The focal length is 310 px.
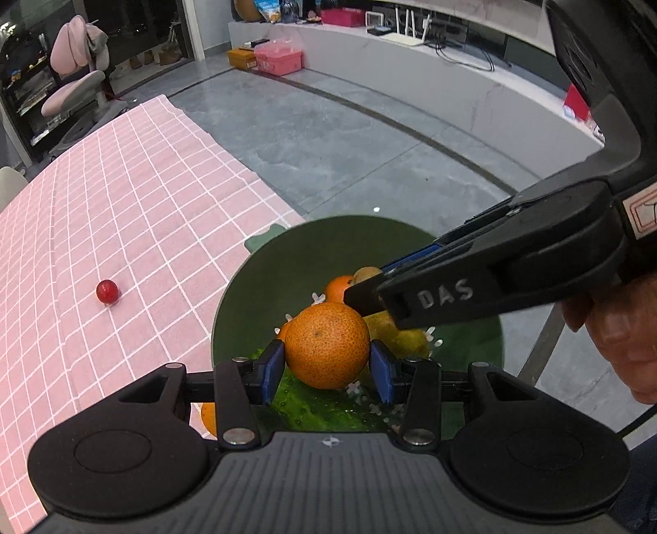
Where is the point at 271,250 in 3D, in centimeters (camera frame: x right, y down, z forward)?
(-4.5, -1.8, 23.4)

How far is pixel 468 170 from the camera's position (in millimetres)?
1032

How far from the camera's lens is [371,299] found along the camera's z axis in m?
0.140

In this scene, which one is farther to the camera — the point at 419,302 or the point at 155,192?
the point at 155,192

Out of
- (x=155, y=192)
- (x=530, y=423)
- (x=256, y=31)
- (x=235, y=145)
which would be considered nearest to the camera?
(x=530, y=423)

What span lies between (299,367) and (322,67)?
1.913 meters

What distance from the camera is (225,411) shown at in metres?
0.070

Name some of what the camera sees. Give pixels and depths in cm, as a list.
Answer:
- green bowl (287, 263): 25.0 cm
- small red fruit (107, 291): 28.5 cm
- green cucumber (320, 406): 15.5 cm
- TV bench (410, 61): 113.5 cm

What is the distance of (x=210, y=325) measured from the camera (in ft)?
0.921

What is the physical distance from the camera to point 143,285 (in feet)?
1.011

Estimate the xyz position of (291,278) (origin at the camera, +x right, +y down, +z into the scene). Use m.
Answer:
(-0.033, 0.004, 0.262)

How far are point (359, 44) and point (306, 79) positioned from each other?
403 millimetres

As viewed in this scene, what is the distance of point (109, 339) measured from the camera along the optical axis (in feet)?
0.886

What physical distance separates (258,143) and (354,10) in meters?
1.117

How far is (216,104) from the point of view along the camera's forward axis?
142.4 centimetres

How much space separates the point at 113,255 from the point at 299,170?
2.628 feet

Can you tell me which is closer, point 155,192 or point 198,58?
point 155,192

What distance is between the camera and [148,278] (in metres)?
0.313
